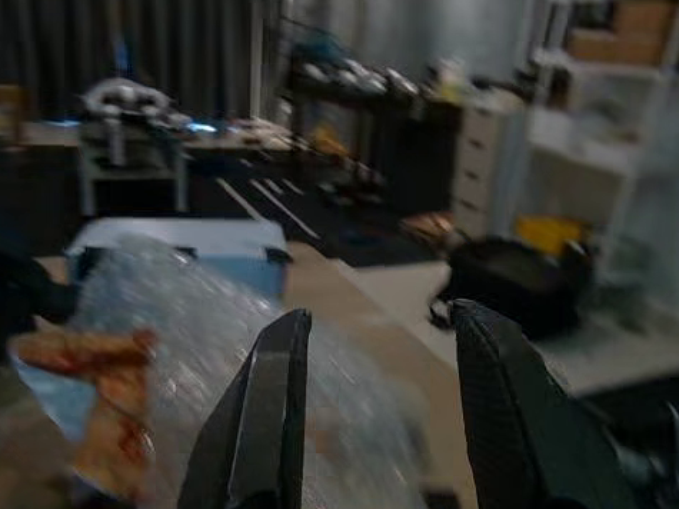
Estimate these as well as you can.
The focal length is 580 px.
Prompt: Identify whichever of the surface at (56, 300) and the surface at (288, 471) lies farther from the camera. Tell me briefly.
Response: Farther: the surface at (56, 300)

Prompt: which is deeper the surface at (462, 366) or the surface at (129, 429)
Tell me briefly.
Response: The surface at (129, 429) lies farther out.

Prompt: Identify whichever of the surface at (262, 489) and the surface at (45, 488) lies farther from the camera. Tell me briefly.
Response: It would be the surface at (45, 488).

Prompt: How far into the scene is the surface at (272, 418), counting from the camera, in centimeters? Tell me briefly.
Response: The depth is 7.6 centimetres.

